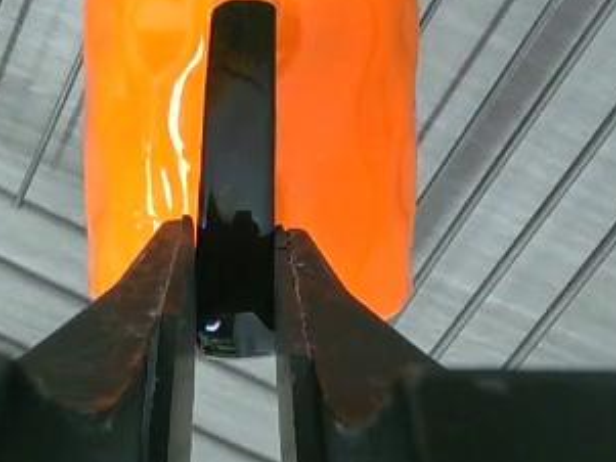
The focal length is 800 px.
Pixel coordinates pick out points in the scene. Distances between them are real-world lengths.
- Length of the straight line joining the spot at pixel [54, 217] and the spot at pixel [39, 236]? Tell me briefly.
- Best guess: 1.1 centimetres.
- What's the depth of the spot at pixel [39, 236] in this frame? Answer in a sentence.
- It's 30.4 centimetres away.
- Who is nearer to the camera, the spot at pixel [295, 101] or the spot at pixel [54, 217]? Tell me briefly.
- Looks like the spot at pixel [295, 101].
